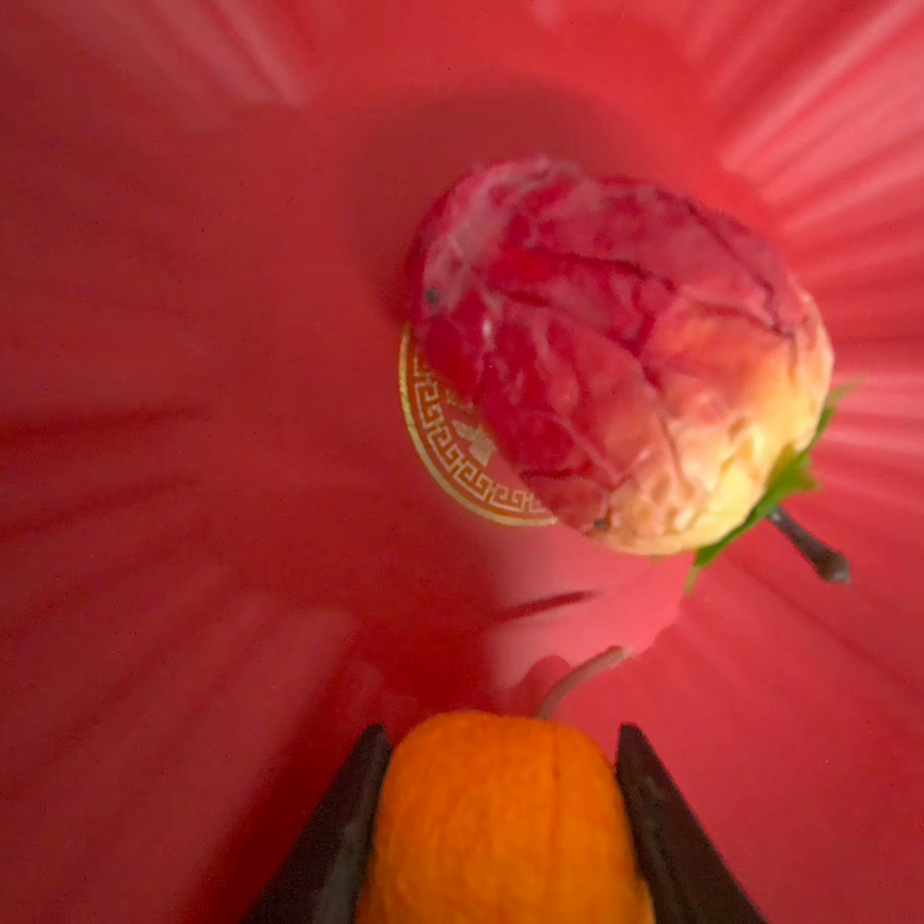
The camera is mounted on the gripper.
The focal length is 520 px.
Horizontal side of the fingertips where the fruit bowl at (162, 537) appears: left
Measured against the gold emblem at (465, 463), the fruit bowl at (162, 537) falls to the left in the image.
